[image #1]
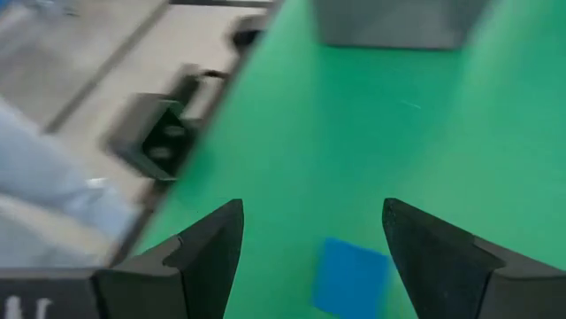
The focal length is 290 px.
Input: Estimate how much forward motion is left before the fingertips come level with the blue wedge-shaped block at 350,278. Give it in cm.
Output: 2.6 cm
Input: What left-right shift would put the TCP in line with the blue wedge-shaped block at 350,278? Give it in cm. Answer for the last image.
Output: right 2.5 cm
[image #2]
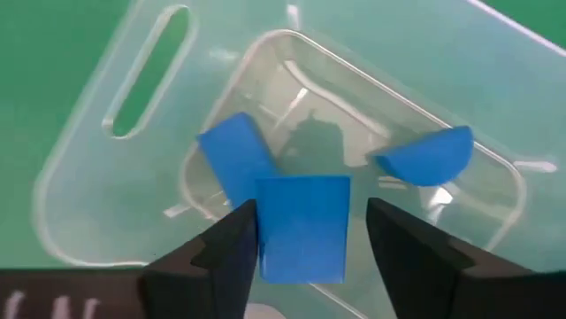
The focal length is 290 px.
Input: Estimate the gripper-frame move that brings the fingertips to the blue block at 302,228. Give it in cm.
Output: left 0.4 cm; down 0.3 cm; back 0.7 cm
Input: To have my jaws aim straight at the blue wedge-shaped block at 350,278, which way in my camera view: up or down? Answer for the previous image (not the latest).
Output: down
